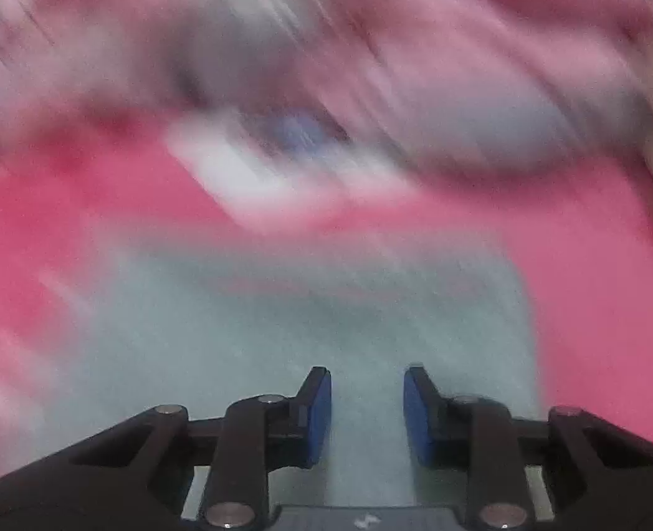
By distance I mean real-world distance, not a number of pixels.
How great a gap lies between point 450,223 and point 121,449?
286 mm

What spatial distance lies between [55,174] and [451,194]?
398 mm

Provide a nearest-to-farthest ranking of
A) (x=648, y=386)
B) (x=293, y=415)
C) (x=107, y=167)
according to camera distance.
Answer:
1. (x=293, y=415)
2. (x=648, y=386)
3. (x=107, y=167)

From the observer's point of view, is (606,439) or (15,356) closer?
(606,439)

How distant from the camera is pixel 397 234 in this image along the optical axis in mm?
317

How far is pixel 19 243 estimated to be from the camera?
34.2 centimetres

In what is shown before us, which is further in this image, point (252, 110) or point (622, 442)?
point (252, 110)

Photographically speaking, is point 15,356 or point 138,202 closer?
point 15,356

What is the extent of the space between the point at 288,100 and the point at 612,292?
0.357 metres

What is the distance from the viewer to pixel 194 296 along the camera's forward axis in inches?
8.30

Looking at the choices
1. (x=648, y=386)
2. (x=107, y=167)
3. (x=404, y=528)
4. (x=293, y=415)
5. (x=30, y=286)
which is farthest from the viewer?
(x=107, y=167)

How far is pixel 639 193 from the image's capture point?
34.8cm

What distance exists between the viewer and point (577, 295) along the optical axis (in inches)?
10.39

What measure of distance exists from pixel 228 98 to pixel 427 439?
0.463 meters

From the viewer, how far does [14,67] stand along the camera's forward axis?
456 millimetres

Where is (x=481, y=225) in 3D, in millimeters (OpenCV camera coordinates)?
(110, -29, 321)

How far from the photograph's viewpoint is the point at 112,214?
365 millimetres

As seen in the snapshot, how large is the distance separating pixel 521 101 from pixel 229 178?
24.8cm

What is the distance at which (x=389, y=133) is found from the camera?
40.0 cm

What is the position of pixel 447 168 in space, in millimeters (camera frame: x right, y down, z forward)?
(100, -81, 374)

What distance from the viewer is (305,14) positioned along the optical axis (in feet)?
1.345

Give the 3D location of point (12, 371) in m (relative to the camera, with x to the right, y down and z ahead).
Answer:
(-0.189, 0.061, 0.228)

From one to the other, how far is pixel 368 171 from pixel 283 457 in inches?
12.50
